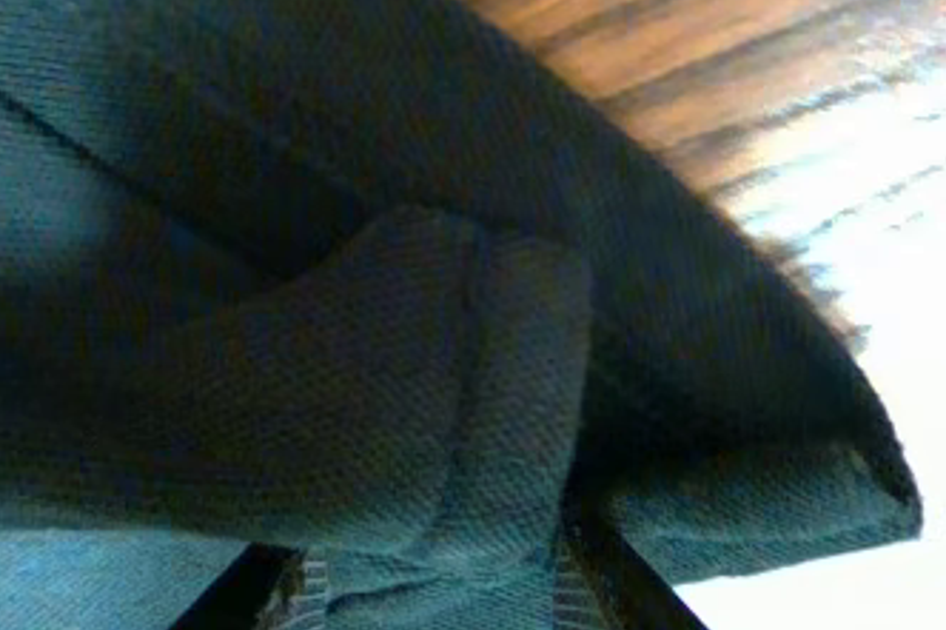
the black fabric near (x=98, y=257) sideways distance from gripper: Left 3 cm.
